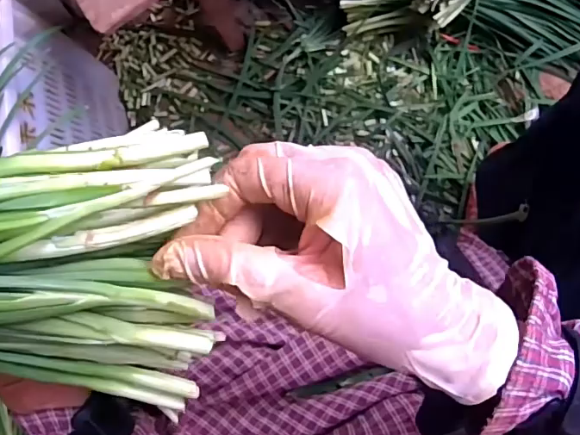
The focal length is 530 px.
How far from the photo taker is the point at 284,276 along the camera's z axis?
199 mm

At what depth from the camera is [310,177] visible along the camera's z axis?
0.20m

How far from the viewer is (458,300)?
208mm

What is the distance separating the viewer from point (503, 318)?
21.4 cm

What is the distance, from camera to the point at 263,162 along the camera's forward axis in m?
0.21

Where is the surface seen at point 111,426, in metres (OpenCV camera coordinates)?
(-0.101, 0.122, 0.277)

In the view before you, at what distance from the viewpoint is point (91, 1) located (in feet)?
1.44

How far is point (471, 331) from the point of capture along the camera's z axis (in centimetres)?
20.4

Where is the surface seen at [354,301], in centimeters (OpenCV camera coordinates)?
(2.4, 3.1, 19.6)

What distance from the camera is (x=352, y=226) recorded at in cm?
19.4

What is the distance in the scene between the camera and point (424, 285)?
7.84 inches

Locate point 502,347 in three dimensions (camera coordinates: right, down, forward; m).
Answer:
(0.090, 0.050, 0.202)
